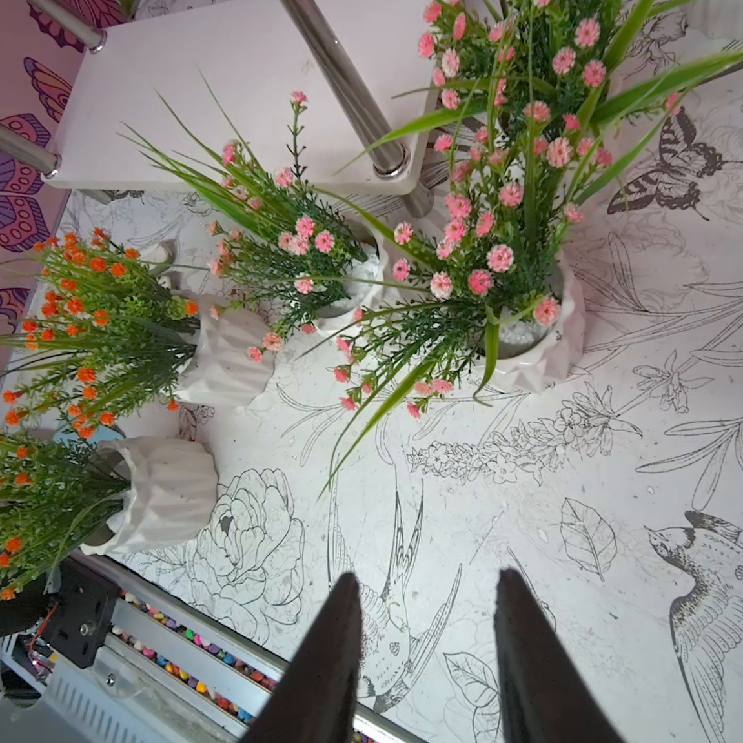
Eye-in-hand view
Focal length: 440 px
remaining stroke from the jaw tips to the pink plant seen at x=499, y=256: 12.1 cm
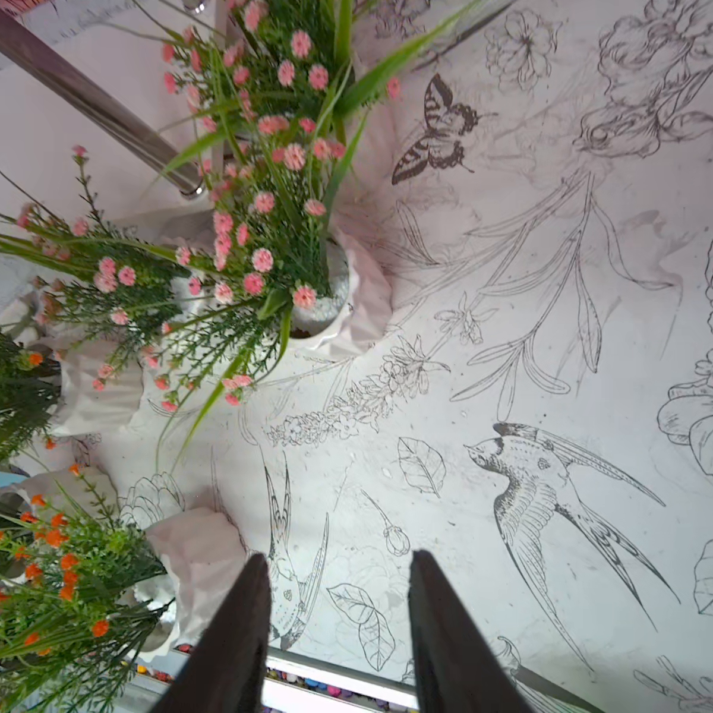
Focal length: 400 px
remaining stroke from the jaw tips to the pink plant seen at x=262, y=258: 13.4 cm
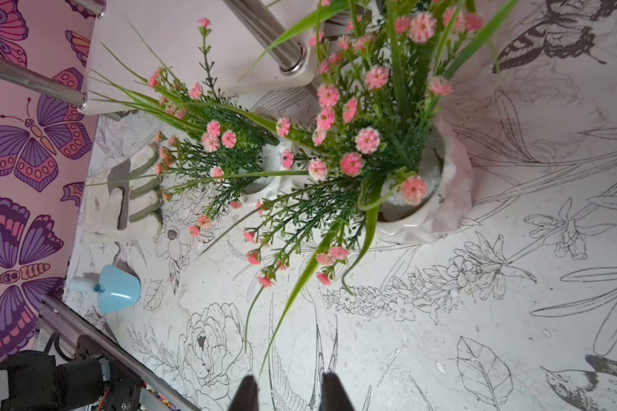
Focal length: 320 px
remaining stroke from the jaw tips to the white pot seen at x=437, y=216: 12.5 cm
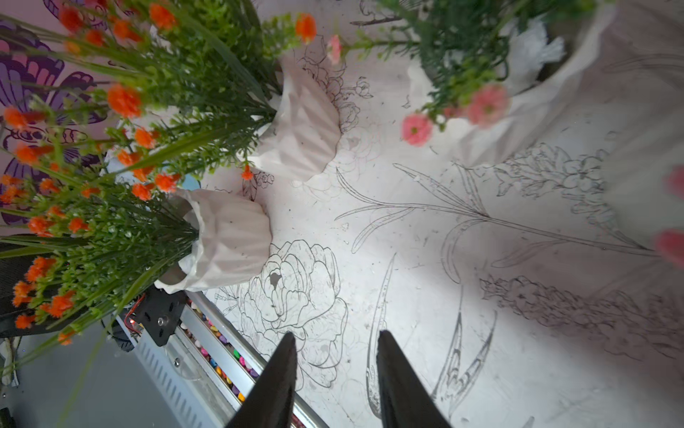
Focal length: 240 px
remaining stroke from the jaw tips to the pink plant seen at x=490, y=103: 0.6 cm
